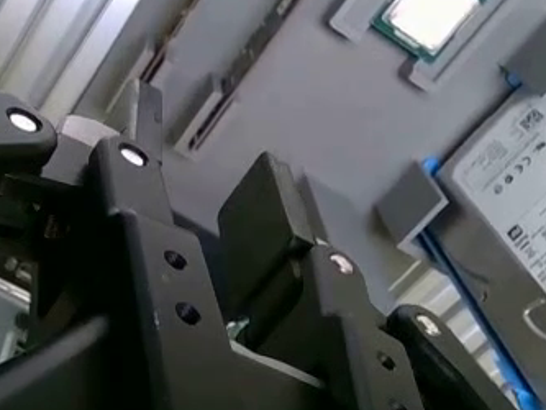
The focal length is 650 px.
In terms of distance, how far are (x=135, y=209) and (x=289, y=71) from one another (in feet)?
0.743

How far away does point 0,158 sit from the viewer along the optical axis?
0.294ft

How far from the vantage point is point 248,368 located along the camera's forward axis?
0.287ft

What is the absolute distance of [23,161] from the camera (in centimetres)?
9.5

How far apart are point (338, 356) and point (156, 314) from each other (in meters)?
0.032

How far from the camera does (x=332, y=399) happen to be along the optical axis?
9.2 cm

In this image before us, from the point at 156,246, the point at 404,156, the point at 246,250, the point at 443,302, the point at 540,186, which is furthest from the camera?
the point at 443,302

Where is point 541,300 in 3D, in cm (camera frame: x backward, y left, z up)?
(-26.7, -10.1, -3.6)

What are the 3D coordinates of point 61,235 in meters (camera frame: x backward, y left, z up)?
(-0.105, 0.035, -0.005)

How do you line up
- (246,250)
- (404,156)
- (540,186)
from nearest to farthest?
(246,250) → (540,186) → (404,156)

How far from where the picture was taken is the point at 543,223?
28.0cm

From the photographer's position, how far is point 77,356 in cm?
7.3

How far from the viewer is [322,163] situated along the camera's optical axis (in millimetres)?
339

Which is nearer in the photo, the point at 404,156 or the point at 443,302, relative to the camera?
the point at 404,156

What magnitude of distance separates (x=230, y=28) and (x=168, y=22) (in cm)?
2.9

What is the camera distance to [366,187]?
13.76 inches

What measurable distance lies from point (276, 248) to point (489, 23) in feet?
0.720

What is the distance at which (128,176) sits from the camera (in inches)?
4.01

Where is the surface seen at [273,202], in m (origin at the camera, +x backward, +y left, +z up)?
(-0.131, 0.000, 0.001)

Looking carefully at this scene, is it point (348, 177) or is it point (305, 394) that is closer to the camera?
point (305, 394)

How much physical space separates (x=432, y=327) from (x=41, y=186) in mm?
72

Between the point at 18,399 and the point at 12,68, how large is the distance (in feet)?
0.863

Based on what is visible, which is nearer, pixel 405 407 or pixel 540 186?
pixel 405 407
